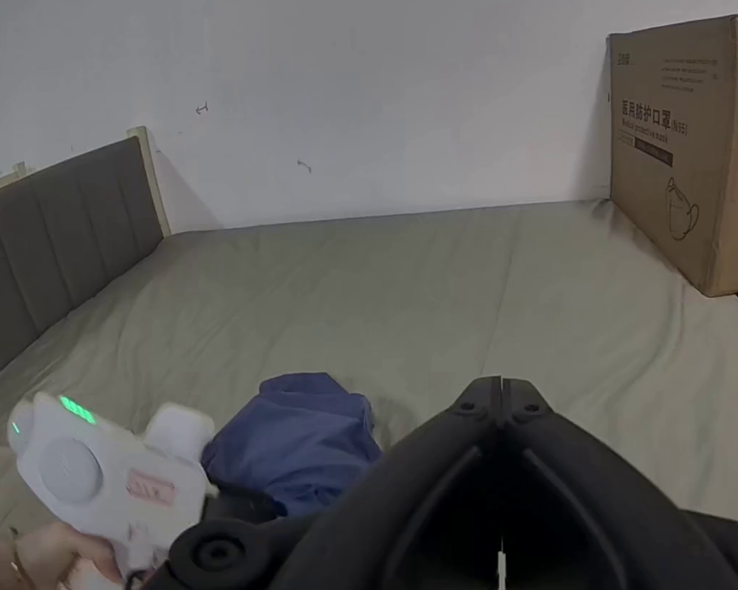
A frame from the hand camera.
Query: Tell me the distance from the viewpoint to the spot at (565, 248). In metres, please.
Result: 0.818 meters.
Query: Give me the range from the camera to the spot at (291, 165). In metres, please.
Result: 1.223 meters.
Query: What's the spatial distance between the spot at (603, 367) and the spot at (221, 275) in metres?
Result: 0.860 meters.
Query: Tell me the distance from the viewpoint to the spot at (221, 275). In metres, please.
Result: 1.001 meters.
